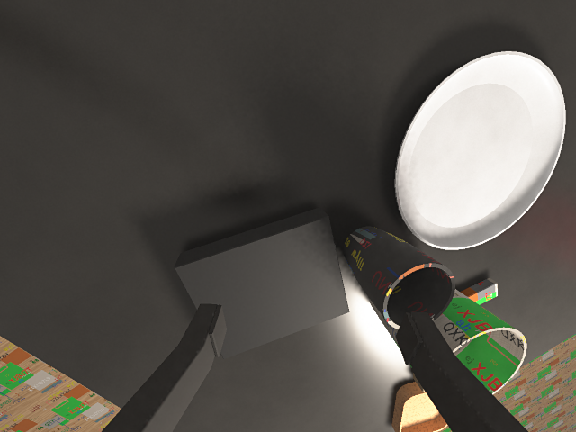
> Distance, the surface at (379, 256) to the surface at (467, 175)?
approximately 14.0 cm
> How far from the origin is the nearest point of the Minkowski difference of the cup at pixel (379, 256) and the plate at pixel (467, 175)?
approximately 1.8 cm
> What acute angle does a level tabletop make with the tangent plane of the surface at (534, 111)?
approximately 15 deg
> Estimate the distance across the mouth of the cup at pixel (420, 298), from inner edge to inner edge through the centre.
approximately 5.1 cm
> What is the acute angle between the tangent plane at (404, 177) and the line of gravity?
approximately 72 deg
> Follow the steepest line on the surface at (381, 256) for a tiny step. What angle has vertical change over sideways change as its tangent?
approximately 88 deg
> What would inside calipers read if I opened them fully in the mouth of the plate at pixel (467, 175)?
approximately 17.5 cm
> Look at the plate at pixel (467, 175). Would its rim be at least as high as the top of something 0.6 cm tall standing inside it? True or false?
true
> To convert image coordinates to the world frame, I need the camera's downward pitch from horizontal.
approximately 67 deg
